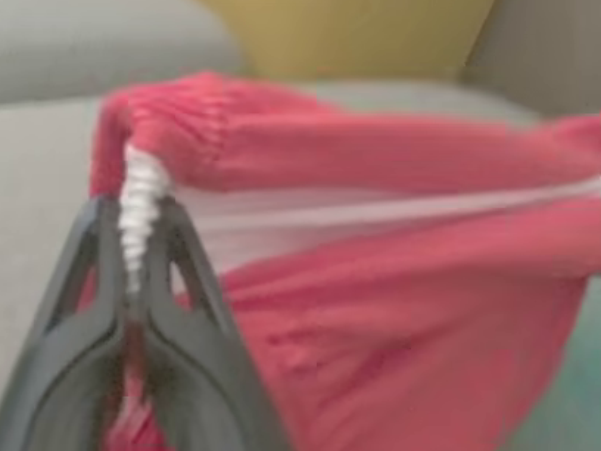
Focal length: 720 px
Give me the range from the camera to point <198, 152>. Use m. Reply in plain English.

Point <198, 152> has a depth from the camera of 0.107 meters.

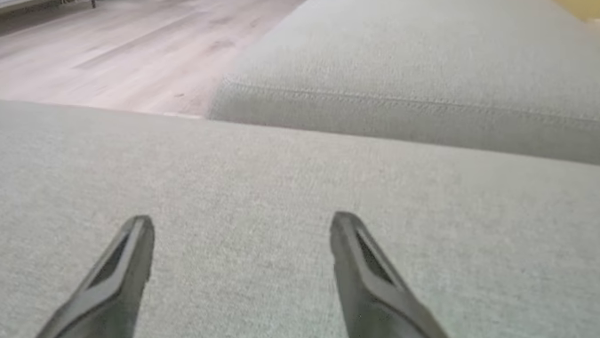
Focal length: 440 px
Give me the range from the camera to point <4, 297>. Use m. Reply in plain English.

Point <4, 297> has a depth from the camera of 0.160 meters.

